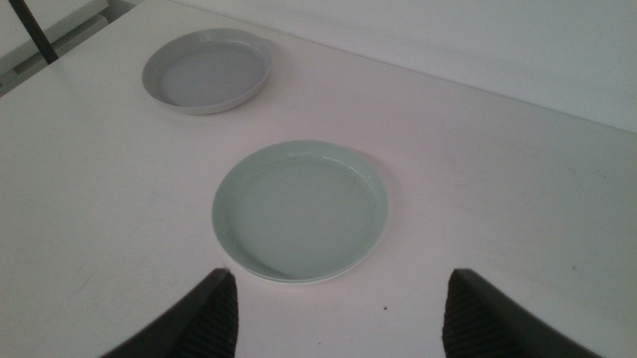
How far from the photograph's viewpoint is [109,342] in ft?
1.41

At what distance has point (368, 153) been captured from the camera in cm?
55.9

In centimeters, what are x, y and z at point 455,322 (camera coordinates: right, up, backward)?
(3.3, -3.5, -11.0)

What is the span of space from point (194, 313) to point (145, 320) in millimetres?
395

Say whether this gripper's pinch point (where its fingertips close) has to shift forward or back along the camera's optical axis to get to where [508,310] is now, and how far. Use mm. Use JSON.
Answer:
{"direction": "back", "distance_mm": 27}

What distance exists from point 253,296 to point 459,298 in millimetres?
367

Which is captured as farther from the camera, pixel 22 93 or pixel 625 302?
pixel 22 93

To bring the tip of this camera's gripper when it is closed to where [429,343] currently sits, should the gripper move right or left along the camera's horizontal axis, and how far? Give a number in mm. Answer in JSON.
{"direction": "right", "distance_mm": 93}

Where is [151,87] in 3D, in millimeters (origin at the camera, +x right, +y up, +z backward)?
(-234, 127, -632)

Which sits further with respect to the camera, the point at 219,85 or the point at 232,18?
the point at 232,18

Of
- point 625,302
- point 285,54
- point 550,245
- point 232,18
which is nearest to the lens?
point 625,302

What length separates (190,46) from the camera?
0.71 metres

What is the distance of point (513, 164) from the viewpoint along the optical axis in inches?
21.01

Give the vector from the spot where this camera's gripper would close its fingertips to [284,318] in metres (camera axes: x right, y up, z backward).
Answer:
(-0.040, -0.103, -0.314)

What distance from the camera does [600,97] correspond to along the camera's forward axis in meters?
0.55

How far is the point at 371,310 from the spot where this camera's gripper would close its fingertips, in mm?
331

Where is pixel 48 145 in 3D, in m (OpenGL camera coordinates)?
(-0.357, 0.043, -0.598)

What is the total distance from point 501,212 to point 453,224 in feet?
0.18

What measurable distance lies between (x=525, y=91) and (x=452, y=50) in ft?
0.36

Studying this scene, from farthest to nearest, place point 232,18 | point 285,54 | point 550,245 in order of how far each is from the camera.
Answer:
point 232,18 > point 285,54 > point 550,245

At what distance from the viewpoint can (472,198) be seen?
508mm

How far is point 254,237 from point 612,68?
0.45 meters

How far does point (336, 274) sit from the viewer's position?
436 mm

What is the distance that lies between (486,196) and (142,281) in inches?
15.02

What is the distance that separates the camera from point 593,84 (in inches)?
21.16

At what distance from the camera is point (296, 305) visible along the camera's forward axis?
440mm
